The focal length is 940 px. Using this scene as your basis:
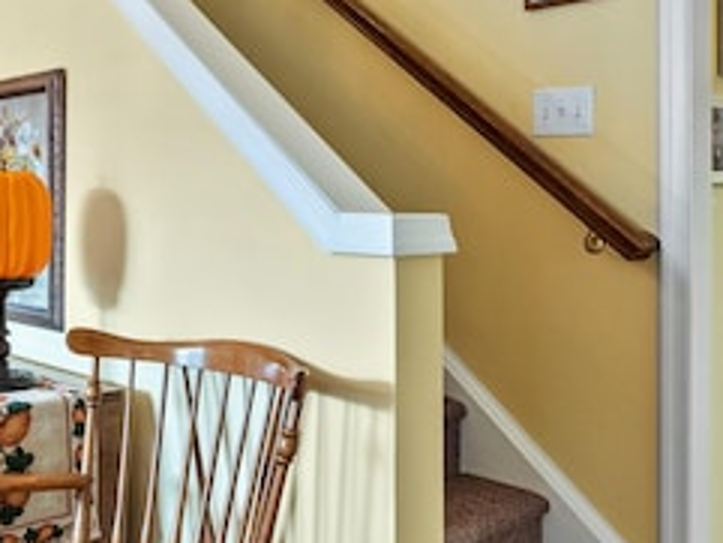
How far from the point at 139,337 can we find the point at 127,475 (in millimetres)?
285

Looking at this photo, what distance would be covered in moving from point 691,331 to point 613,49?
69cm

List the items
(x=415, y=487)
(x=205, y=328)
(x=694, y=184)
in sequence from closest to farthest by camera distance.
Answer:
(x=415, y=487)
(x=205, y=328)
(x=694, y=184)

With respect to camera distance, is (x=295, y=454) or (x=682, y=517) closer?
(x=295, y=454)

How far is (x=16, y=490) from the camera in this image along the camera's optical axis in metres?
1.52

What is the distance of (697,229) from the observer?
2.20 metres

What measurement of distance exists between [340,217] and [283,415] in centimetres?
32

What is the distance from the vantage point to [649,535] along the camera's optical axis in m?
2.26

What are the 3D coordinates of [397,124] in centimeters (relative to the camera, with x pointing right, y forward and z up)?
(10, 275, 43)

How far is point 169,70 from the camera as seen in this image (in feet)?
5.94

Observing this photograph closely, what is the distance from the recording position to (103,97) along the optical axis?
1996mm

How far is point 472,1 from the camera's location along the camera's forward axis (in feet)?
8.37

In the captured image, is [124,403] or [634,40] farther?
[634,40]

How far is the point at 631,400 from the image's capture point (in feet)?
7.48

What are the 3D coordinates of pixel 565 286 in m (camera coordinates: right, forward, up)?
(0.50, 2.38, -0.04)

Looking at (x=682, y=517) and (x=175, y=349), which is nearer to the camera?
(x=175, y=349)

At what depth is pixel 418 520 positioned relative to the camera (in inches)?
57.8

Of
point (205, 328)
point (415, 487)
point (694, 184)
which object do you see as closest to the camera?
point (415, 487)

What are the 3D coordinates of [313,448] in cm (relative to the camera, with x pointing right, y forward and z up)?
(-8, 155, -29)

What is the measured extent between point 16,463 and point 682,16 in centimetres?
170

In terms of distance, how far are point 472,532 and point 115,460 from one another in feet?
2.70

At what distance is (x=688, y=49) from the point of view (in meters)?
2.17

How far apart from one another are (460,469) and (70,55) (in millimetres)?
1471
